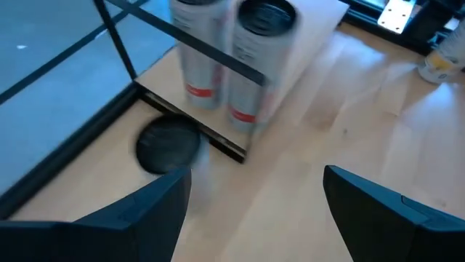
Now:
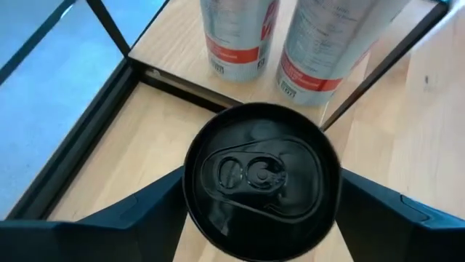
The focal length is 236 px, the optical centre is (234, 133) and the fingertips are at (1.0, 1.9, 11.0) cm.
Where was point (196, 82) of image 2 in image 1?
[175, 105]
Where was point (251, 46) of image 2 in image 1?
[206, 88]
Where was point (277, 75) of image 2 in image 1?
[226, 109]
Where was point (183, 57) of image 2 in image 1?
[171, 88]
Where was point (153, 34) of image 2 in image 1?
[155, 69]
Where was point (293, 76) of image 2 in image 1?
[231, 110]
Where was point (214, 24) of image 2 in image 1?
[185, 71]
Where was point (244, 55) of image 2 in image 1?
[202, 92]
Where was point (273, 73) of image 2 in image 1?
[225, 107]
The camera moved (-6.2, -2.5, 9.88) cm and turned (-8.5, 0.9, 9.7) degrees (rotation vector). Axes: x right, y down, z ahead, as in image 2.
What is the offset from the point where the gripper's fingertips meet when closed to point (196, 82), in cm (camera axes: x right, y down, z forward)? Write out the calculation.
In image 1: (175, 105)
Lens distortion: small
Corrected for the turn = (175, 105) rotated by (8.5, -0.9, -9.7) degrees = (162, 80)
Disparity in x = 162 − 196 = -34 px
Pixels from centre = 162 − 234 = -72 px
Depth = (focal length × move right − pixels from centre × move ahead) / disparity = (236 × (-6.2) − (-72) × 9.88) / (-34) = (-1463.2 − (-711.36)) / (-34) = -751.84 / (-34) = 22.1 cm
Right of the camera = (x − centre x) × depth / focal length = (196 − 234) × 22.1 / 236 = -3.6 cm
Down from the camera = (y − centre y) × depth / focal length = (82 − 133) × 22.1 / 236 = -4.8 cm
From the fingertips = (right, down, depth) − fingertips = (-3.6, -4.8, 22.1) − (1.0, 1.9, 11.0) = (-4.6, -6.7, 11.1) cm
Between the fingers? no
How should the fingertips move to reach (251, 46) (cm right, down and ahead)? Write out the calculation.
In image 1: (206, 88)
Lens distortion: small
Corrected for the turn = (206, 88) rotated by (8.5, -0.9, -9.7) degrees = (191, 56)
Disparity in x = 191 − 251 = -60 px
Pixels from centre = 191 − 234 = -43 px
Depth = (focal length × move right − pixels from centre × move ahead) / disparity = (236 × (-6.2) − (-43) × 9.88) / (-60) = (-1463.2 − (-424.84)) / (-60) = -1038.36 / (-60) = 17.3 cm
Right of the camera = (x − centre x) × depth / focal length = (251 − 234) × 17.3 / 236 = 1.2 cm
Down from the camera = (y − centre y) × depth / focal length = (46 − 133) × 17.3 / 236 = -6.4 cm
From the fingertips = (right, down, depth) − fingertips = (1.2, -6.4, 17.3) − (1.0, 1.9, 11.0) = (0.2, -8.3, 6.3) cm
Between the fingers? no
